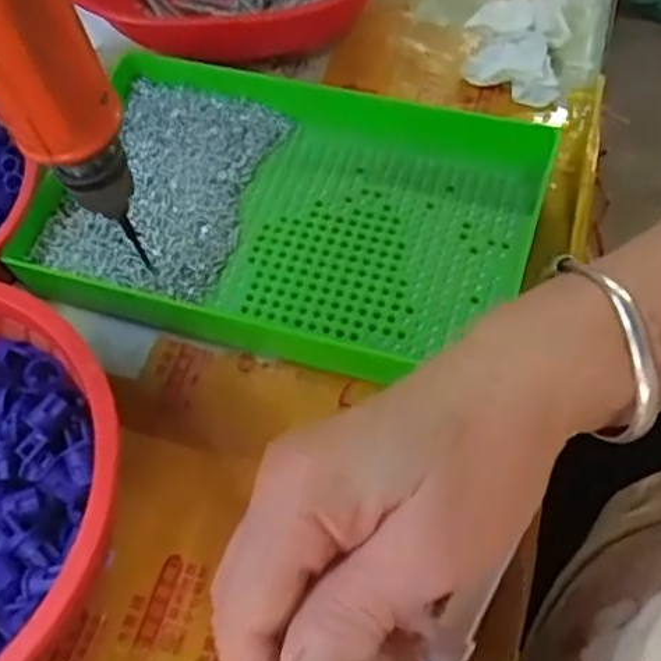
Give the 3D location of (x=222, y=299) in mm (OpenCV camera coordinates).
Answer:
(-53, -15, 392)

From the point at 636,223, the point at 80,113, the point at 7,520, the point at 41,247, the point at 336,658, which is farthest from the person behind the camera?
the point at 636,223

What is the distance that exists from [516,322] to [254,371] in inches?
6.42

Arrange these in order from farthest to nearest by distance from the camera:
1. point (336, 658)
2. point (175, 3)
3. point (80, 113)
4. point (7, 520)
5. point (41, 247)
point (175, 3)
point (41, 247)
point (7, 520)
point (80, 113)
point (336, 658)

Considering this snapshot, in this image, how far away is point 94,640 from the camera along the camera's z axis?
32.8 centimetres

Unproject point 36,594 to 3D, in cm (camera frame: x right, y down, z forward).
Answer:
(-10.6, 9.6, 29.1)

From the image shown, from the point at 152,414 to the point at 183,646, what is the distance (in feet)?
0.35

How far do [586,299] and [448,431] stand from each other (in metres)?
0.07

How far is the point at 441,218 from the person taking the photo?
0.41 meters

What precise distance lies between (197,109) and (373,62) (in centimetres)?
11.4

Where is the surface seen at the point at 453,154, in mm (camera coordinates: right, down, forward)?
(65, -93, 422)

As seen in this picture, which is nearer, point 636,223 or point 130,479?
point 130,479

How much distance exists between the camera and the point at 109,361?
392 mm

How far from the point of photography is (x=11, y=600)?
300mm

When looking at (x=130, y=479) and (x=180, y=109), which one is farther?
(x=180, y=109)

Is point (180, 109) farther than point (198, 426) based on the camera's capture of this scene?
Yes

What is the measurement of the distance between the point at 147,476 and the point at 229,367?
0.06 m

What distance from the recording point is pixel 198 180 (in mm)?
417

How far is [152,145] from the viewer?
42.7 cm

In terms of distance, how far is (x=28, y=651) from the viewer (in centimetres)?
26.9

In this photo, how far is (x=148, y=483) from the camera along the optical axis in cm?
36.1

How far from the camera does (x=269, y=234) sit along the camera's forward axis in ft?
1.34

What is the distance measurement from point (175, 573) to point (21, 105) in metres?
0.20
